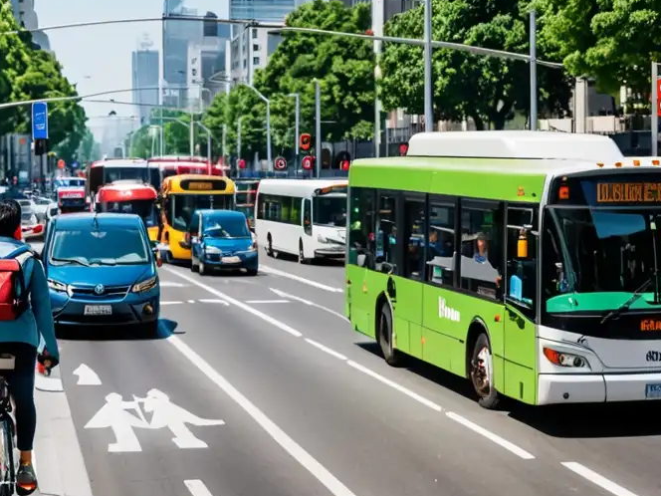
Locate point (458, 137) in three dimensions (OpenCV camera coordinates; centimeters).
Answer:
(150, -129, 1802)

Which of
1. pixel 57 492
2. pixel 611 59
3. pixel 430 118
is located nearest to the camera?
pixel 57 492

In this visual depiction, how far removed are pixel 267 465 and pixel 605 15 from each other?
17788 millimetres

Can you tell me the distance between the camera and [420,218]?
58.0 feet

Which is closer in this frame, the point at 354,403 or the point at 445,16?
the point at 354,403

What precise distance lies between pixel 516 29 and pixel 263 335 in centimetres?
3436

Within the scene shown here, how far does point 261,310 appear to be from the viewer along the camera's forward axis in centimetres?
2925

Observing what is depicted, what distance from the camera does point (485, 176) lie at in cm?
1540

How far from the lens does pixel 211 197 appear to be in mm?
48536

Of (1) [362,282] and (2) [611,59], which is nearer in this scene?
(1) [362,282]

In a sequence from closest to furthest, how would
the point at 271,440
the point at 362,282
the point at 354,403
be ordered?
the point at 271,440 → the point at 354,403 → the point at 362,282

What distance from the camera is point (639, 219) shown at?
538 inches

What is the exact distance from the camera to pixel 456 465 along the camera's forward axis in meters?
12.2

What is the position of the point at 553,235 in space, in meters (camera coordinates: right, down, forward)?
(2.00, -0.11, 13.72)

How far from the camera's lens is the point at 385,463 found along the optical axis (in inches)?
481

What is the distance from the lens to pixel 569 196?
13689 mm

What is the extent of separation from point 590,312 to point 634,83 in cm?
1946

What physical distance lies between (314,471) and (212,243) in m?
29.5

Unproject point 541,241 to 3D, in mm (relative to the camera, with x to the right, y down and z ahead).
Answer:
(1886, -58, 13728)

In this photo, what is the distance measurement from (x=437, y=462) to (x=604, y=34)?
17834 millimetres

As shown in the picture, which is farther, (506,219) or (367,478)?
(506,219)

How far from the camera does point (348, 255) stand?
69.7 feet

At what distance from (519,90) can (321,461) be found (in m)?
46.7
